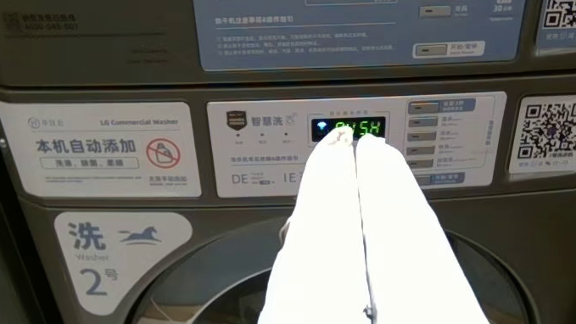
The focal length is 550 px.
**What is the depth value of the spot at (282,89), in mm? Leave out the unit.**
502

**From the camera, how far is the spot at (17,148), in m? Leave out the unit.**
0.547

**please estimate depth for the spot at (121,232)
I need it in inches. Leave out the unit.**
23.0

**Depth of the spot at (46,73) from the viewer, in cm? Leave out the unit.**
50.2

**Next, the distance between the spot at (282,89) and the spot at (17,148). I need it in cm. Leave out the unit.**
26.6

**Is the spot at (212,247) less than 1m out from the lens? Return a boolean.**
True

